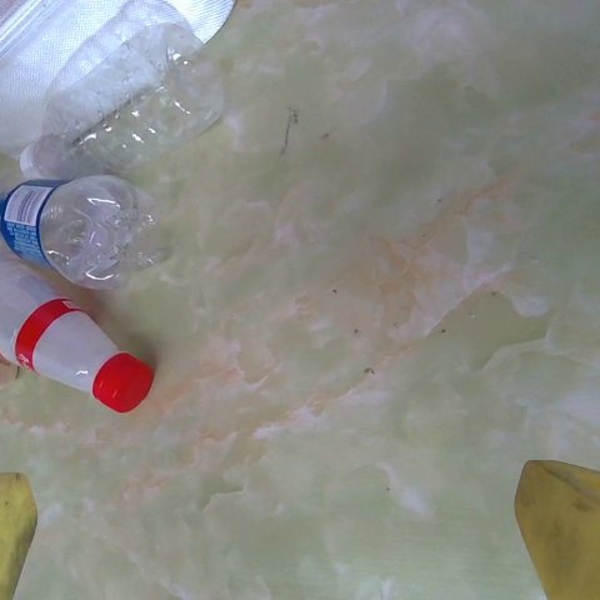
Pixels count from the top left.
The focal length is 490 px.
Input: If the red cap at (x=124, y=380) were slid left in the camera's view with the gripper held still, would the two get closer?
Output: no
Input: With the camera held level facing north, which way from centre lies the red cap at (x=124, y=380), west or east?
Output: west
